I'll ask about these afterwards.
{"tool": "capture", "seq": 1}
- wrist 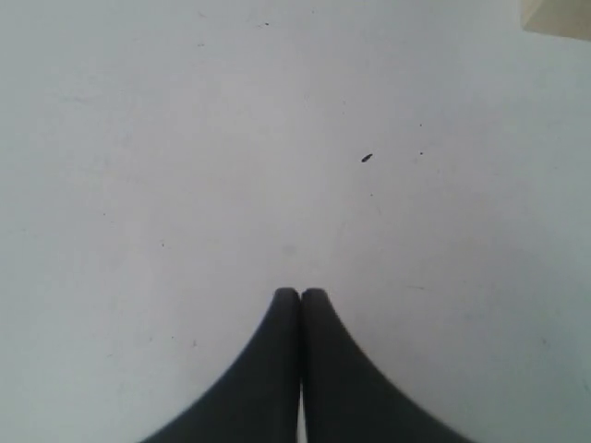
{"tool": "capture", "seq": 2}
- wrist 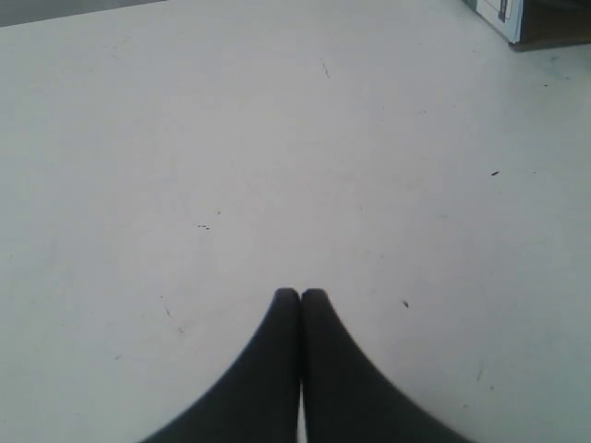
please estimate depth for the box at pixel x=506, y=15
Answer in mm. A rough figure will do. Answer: The camera is separated from the box at pixel x=506, y=15 by 435 mm.
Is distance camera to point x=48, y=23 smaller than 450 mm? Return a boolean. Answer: False
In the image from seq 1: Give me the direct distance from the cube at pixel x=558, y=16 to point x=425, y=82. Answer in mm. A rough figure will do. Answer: Measured point to point, the cube at pixel x=558, y=16 and point x=425, y=82 are 71 mm apart.
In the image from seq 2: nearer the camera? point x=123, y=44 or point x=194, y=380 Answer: Between point x=123, y=44 and point x=194, y=380, the one closer to the camera is point x=194, y=380.
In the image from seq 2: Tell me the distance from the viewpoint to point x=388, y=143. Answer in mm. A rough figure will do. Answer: The camera is separated from point x=388, y=143 by 365 mm.
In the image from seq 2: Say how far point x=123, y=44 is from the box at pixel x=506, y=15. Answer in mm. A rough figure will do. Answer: The direct distance between point x=123, y=44 and the box at pixel x=506, y=15 works out to 425 mm.
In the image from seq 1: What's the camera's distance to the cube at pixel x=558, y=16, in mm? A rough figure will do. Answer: The camera depth at the cube at pixel x=558, y=16 is 232 mm.
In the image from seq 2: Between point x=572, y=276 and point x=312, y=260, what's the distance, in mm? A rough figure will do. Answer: Taking depth into account, point x=572, y=276 and point x=312, y=260 are 148 mm apart.
